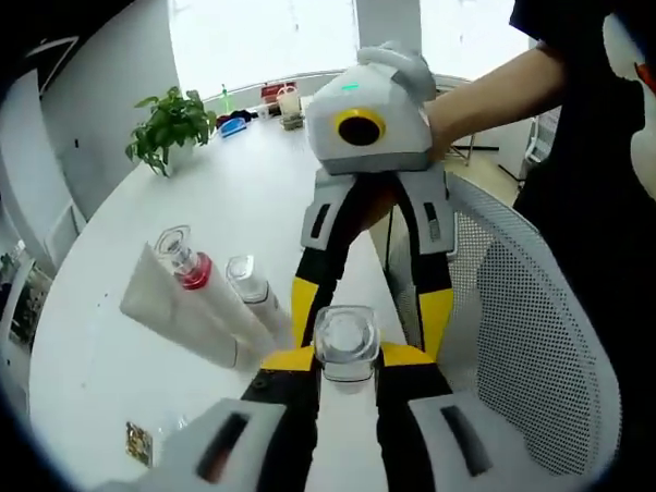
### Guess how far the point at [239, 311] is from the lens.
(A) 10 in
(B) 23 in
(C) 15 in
A

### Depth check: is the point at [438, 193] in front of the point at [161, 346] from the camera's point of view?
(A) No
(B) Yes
B

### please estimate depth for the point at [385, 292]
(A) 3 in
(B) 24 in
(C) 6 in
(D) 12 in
D

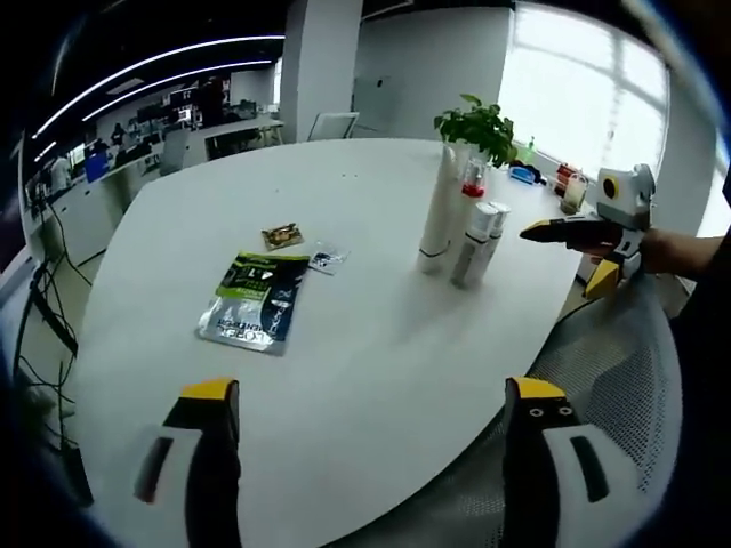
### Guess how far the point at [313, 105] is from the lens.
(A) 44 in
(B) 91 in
B

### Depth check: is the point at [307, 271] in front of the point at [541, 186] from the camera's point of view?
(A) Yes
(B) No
A

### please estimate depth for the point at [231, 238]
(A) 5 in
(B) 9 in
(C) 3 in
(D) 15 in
D

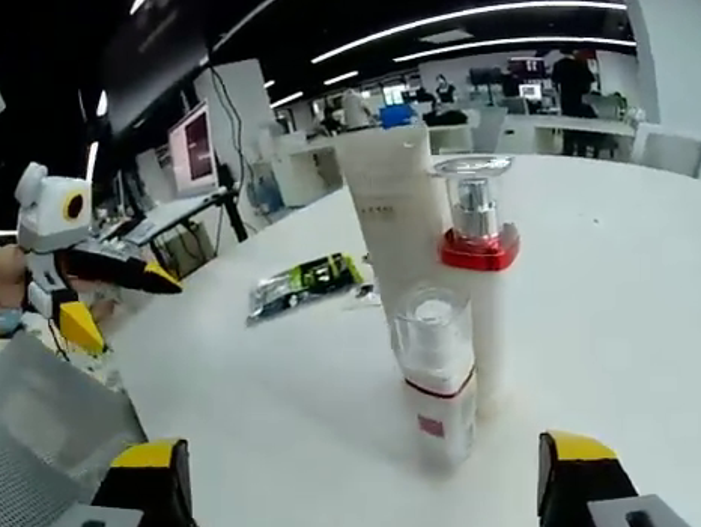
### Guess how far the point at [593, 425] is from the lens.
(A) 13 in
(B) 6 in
B

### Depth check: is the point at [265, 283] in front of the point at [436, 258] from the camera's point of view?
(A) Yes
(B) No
B

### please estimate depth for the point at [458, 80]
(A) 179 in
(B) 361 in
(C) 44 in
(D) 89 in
A

